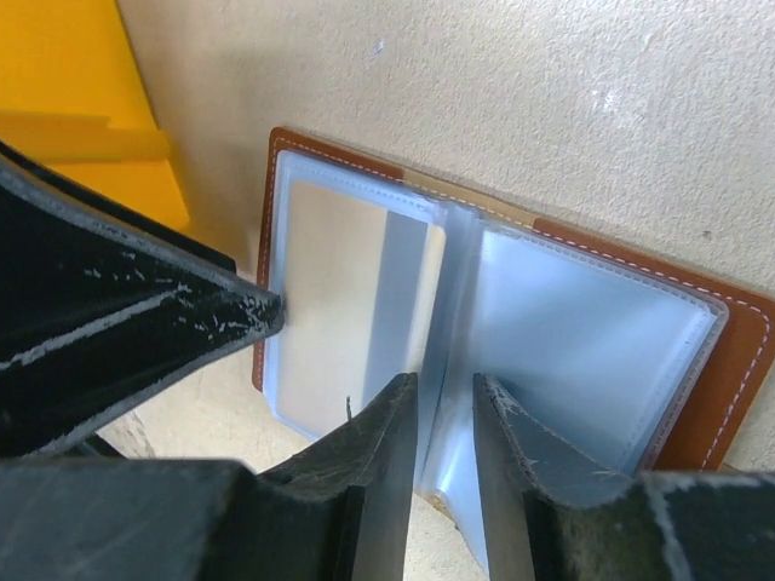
[INFO] L/R offset from the fingertips to the brown card holder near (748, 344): right: 7 cm
[INFO] the brown card holder depth: 11 cm
